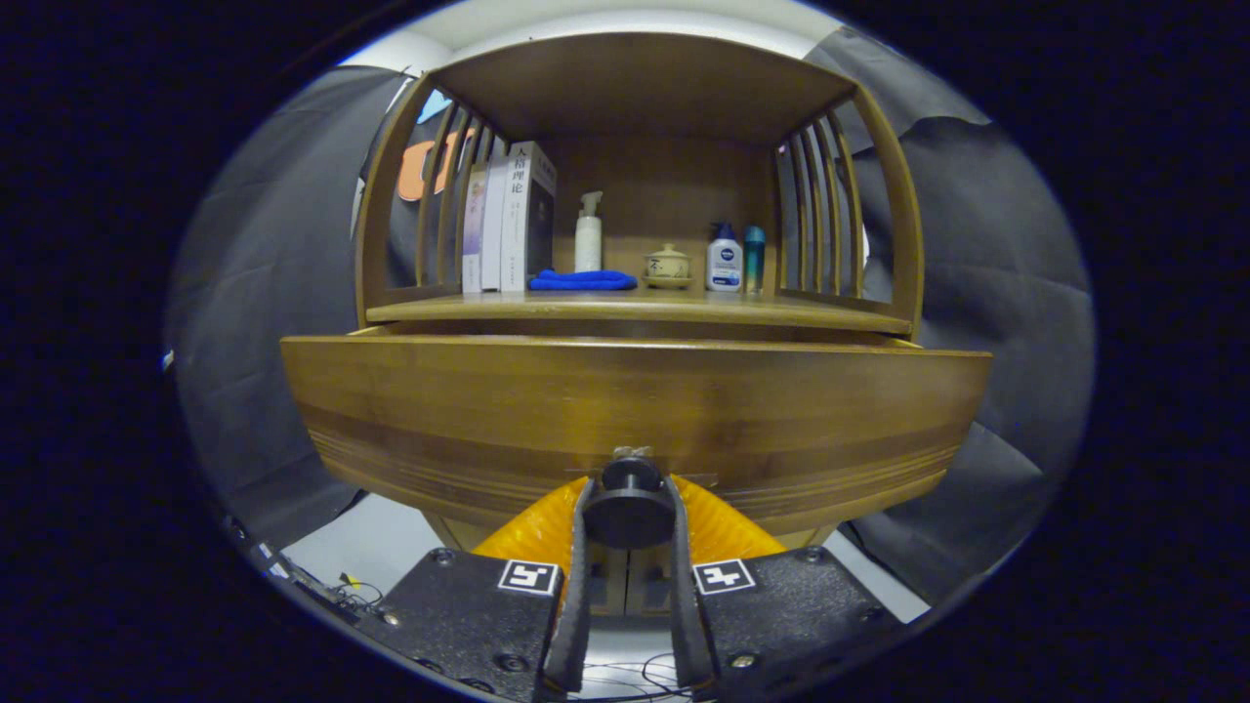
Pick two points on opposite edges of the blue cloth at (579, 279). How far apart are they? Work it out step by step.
Real size ≈ 14.8 cm
Edge pixels: (533, 279), (636, 281)
Size in the image = √((636 - 533)² + (281 - 279)²) = 103 px
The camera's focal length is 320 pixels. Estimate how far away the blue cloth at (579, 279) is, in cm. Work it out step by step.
Distance from the camera = focal length × real size / size in the image = 320 × 14.8 / 103 = 46.0 cm
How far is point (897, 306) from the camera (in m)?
0.23
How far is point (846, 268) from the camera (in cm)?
33.5
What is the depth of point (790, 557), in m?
0.06
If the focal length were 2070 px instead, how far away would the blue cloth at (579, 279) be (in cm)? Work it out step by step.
Distance from the camera = focal length × real size / size in the image = 2070 × 14.8 / 103 = 297.4 cm
